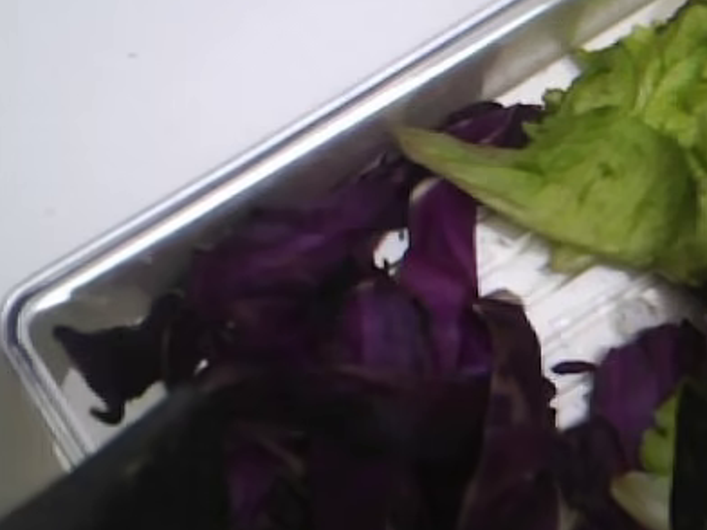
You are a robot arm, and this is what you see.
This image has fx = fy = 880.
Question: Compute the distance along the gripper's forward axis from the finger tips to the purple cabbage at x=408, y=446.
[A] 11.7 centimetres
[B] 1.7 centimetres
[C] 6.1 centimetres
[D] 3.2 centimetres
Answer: D

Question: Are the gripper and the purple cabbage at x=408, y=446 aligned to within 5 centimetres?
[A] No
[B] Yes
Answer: B

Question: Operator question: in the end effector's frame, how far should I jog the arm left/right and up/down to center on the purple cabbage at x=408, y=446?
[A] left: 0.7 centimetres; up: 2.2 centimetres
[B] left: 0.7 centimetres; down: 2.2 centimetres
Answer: B

